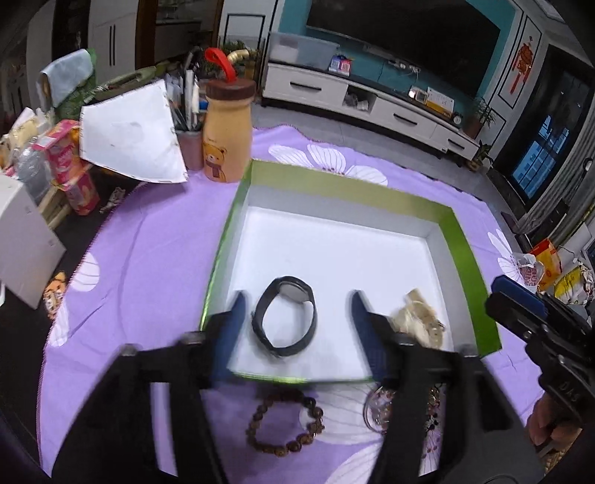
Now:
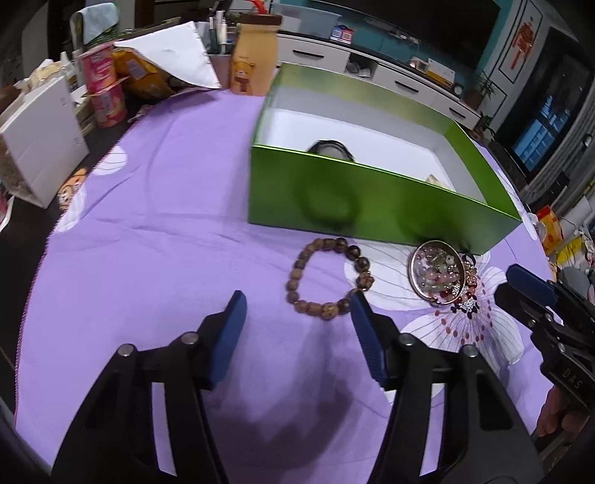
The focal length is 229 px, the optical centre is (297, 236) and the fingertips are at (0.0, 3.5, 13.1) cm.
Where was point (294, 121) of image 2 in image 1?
[267, 226]
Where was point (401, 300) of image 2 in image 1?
[351, 436]
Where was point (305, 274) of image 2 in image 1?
[262, 423]
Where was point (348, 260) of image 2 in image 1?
[304, 408]
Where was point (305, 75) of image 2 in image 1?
[277, 172]
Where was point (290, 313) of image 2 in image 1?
[250, 450]
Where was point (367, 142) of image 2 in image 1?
[347, 248]
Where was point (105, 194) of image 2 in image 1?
[84, 319]
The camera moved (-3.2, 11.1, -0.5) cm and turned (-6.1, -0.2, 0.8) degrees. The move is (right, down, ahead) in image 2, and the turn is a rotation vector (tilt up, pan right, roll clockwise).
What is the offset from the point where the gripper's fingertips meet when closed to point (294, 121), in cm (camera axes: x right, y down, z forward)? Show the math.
Same point in image 1: (267, 226)
Lens distortion: too large to triangulate
Depth by eye: about 27.1 cm
Right of the camera: about -0.4 cm
Down from the camera: about -14.8 cm
From the fingertips = (right, down, depth) - fingertips = (-0.4, -14.8, 27.1) - (0.0, 3.5, 13.1) = (-0.4, -18.3, 14.0) cm
Between the fingers? no
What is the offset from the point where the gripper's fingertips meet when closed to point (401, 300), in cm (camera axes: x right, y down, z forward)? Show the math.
Same point in image 1: (351, 436)
Lens distortion: too large to triangulate
Depth by eye: about 16.4 cm
Right of the camera: about 8.3 cm
Down from the camera: about 5.1 cm
From the fingertips = (right, down, depth) - fingertips = (8.3, 5.1, 16.4) - (0.0, 3.5, 13.1) = (8.3, 1.6, 3.3) cm
Between the fingers? no
